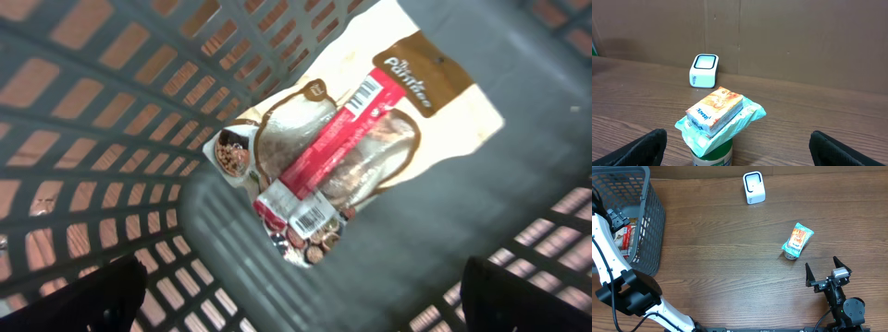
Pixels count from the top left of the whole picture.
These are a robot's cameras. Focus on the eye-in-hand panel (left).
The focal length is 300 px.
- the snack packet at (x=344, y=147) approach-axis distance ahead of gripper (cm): 16
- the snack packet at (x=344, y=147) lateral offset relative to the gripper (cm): right: 4
